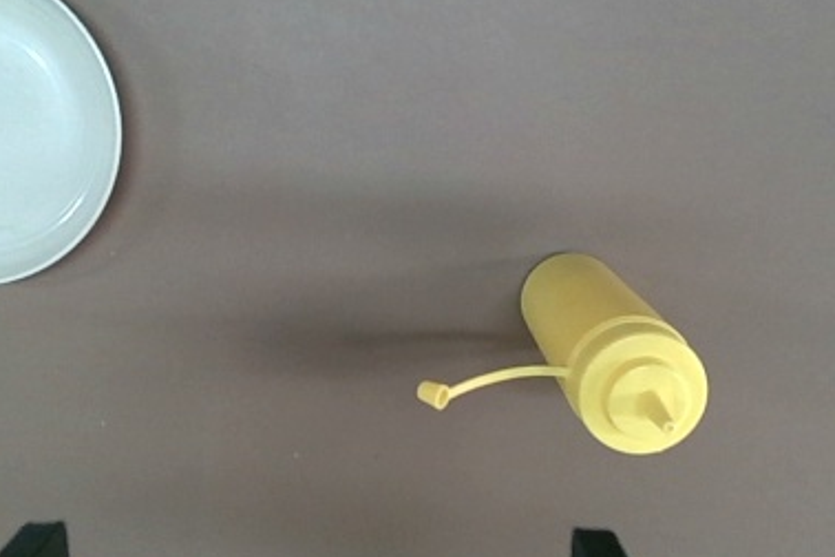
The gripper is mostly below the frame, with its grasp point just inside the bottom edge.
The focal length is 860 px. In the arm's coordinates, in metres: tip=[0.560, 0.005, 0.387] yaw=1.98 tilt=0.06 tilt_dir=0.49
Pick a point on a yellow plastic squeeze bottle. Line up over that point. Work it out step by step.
Yellow plastic squeeze bottle: at (630, 376)
Going straight down, the gripper lands at: (357, 223)
Gap right in the picture ≈ 0.127 m
Gap up in the picture ≈ -0.045 m
Picture right, in the arm's axes = (cos(yaw), sin(yaw)) = (cos(1.98), sin(1.98)) = (-0.398, 0.917)
Picture up, in the arm's axes = (-sin(yaw), cos(yaw)) = (-0.917, -0.398)
Move = gap right · picture right + gap up · picture up = 0.127 · (-0.398, 0.917) + (-0.045) · (-0.917, -0.398) = (-0.009, 0.134) m
Target = tip + move = (0.560, 0.005) + (-0.009, 0.134) = (0.551, 0.139) m
Distance to move = √((-0.009)² + 0.134²) = 0.134 m
Lined up before the move (within 0.02 m)? 0.134 ≥ 0.02, so no
